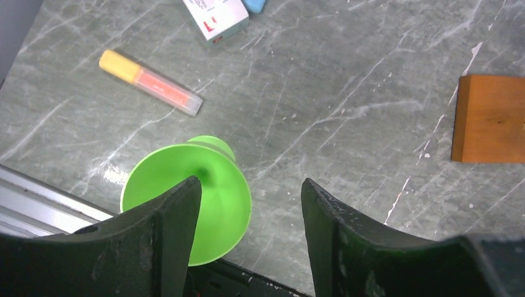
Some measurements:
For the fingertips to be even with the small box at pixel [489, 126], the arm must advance 0.180 m.
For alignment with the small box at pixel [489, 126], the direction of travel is right.
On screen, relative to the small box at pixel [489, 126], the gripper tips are lower.
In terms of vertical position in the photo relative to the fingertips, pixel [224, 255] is further down.
